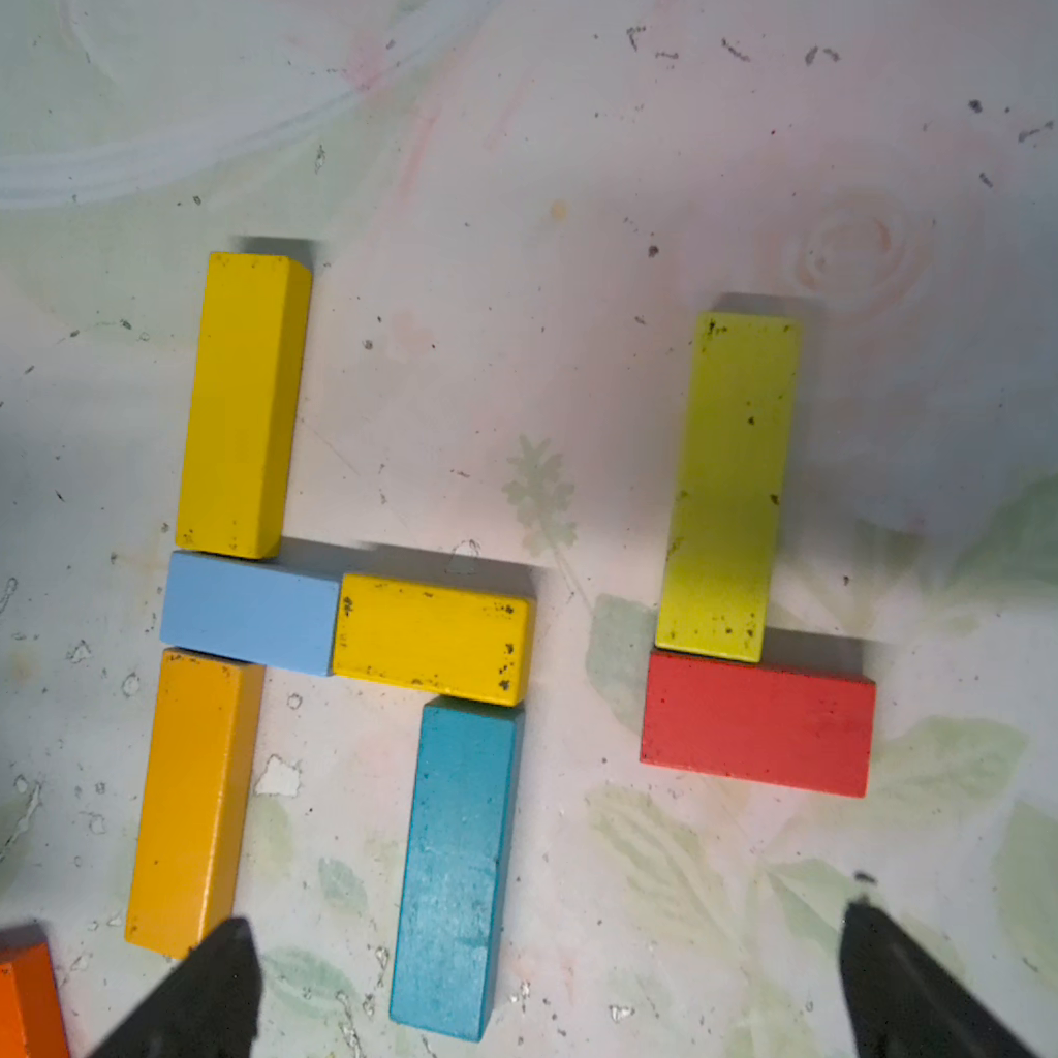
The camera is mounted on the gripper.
the red block seen at (746,720) width:
3.0 cm
range the yellow block seen at (229,488) to the red block seen at (746,720):
17.0 cm
the light blue block seen at (471,738) grip opening:
3.0 cm
the yellow block seen at (229,488) est. width:
3.3 cm
the light blue block seen at (471,738) z distance from camera:
20.7 cm
